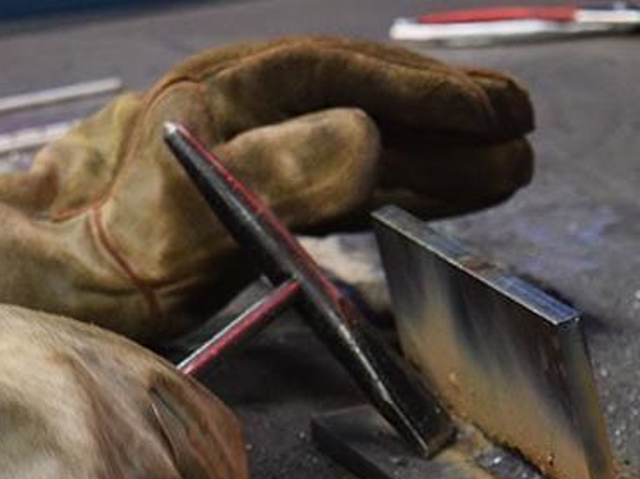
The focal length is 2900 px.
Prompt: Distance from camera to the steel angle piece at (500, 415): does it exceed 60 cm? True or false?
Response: true

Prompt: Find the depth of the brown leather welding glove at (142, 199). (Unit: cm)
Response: 116.4 cm, roughly.

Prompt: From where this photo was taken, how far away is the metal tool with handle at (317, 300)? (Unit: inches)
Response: About 43.9 in.

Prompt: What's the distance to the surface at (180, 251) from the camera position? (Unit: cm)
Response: About 115.6 cm.

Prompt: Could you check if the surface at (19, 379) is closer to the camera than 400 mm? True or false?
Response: false

